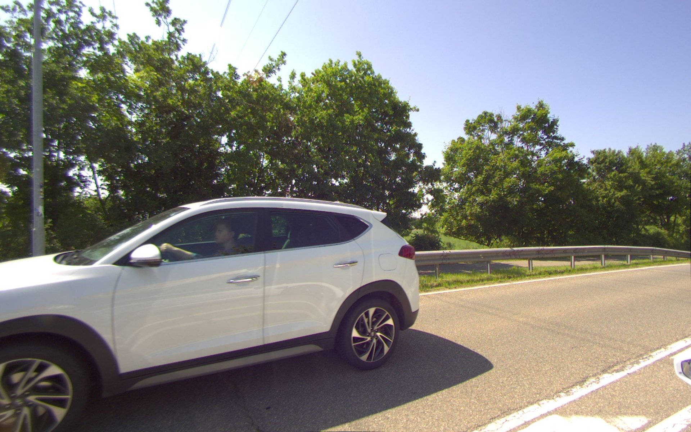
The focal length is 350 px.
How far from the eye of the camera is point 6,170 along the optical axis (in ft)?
35.2

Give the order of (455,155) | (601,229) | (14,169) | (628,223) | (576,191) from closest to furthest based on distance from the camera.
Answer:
1. (14,169)
2. (455,155)
3. (576,191)
4. (601,229)
5. (628,223)

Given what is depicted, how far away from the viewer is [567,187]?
2356cm

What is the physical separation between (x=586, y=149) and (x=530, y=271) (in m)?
22.4

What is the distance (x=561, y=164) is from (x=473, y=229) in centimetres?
662

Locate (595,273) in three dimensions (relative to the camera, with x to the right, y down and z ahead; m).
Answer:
(7.20, 1.54, 10.33)

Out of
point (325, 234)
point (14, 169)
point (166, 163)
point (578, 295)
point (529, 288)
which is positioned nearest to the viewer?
point (325, 234)

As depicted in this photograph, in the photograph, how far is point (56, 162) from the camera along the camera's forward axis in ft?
34.8

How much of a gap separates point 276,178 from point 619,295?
45.9 feet

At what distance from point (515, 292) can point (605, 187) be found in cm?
2534

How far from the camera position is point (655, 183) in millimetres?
29628

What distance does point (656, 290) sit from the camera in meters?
7.96

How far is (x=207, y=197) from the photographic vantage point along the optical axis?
1119 centimetres

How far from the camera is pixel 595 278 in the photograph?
31.0ft

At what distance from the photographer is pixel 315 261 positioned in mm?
3290

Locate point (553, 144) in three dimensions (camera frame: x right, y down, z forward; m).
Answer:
(12.76, -4.44, 22.03)

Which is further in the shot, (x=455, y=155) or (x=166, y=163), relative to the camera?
(x=455, y=155)

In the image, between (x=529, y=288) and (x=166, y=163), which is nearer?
(x=529, y=288)

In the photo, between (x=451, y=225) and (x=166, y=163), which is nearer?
(x=166, y=163)

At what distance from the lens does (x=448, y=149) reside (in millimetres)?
22491

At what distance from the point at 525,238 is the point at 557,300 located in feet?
57.7

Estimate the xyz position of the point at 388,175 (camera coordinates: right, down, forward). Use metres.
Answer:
(1.66, -1.68, 14.37)

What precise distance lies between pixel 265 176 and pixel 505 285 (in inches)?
477
